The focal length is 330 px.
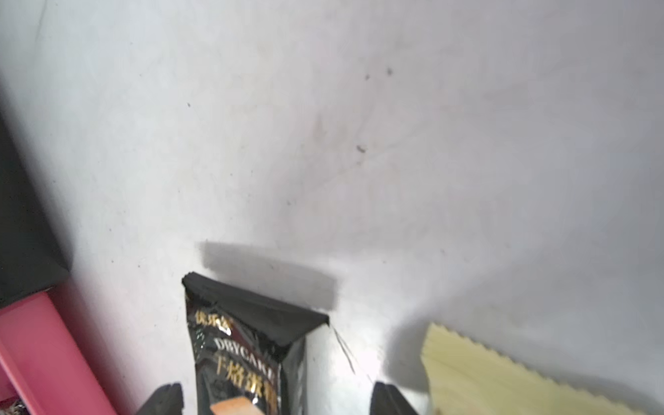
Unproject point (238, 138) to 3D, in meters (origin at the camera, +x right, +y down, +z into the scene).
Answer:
(-0.030, -0.020, 0.104)

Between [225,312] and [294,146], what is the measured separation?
2.08 inches

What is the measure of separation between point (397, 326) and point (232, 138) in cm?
7.2

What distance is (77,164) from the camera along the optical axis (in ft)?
0.461

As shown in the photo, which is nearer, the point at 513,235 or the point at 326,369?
the point at 513,235

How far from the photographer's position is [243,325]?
3.87 inches

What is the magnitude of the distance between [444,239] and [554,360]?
0.112 feet

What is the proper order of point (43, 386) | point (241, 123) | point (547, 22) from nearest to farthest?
1. point (547, 22)
2. point (241, 123)
3. point (43, 386)

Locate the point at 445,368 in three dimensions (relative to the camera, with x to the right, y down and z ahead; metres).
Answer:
(0.028, 0.038, 0.090)

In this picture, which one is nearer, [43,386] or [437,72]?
[437,72]

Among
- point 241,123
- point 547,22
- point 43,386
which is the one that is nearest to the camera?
point 547,22

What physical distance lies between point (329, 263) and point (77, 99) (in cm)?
12.7

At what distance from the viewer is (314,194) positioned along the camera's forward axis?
0.098 m

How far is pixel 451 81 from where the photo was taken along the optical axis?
7.9 centimetres

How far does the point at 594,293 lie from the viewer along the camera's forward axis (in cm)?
7.9

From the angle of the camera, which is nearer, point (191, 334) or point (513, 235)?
point (513, 235)

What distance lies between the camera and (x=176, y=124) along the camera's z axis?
0.112m

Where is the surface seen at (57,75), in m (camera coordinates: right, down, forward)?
(-0.122, -0.055, 0.132)

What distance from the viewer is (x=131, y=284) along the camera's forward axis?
0.145 m

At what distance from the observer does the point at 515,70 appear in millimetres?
75

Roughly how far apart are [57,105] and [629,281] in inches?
7.95

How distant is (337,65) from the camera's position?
8.8 cm

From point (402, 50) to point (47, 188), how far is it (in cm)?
18.3
